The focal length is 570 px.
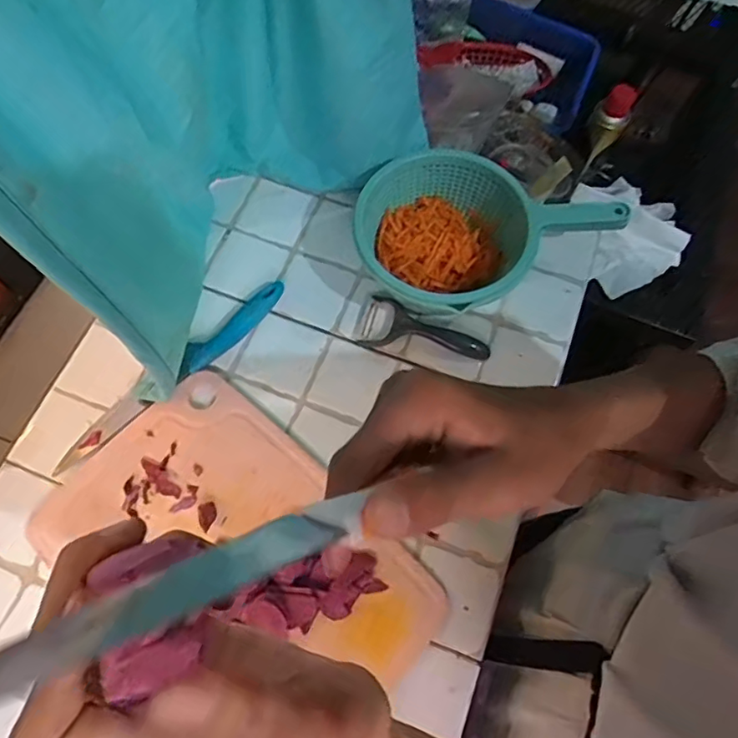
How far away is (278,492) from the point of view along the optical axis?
1.826 ft

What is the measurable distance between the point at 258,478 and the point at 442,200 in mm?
372

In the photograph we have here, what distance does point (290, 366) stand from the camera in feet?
2.034

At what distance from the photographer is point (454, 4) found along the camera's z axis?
840mm

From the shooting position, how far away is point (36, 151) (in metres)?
0.301

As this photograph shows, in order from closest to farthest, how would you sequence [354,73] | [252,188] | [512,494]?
1. [512,494]
2. [354,73]
3. [252,188]

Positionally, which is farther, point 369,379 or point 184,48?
point 369,379

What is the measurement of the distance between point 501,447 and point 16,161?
0.275m

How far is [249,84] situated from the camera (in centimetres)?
57.6

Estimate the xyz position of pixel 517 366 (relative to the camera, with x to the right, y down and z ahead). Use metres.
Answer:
(0.166, -0.002, 0.639)

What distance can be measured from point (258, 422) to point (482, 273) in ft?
0.960

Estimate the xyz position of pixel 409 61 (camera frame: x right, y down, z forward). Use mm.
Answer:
(38, -292, 543)

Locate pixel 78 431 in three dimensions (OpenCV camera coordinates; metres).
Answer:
(-0.299, 0.064, 0.589)

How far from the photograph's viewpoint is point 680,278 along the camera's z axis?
90.3 cm

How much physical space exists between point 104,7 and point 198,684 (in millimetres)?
342

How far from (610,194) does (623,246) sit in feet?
0.349

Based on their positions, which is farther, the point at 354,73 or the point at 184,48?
the point at 354,73

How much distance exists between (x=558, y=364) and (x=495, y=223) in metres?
0.176

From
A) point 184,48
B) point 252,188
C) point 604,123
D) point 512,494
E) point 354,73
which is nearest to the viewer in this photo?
point 512,494

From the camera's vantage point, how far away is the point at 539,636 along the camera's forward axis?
1.703 feet

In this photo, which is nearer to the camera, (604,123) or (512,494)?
(512,494)

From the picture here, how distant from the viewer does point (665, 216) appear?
2.961 ft

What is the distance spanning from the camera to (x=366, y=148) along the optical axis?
62.3 centimetres
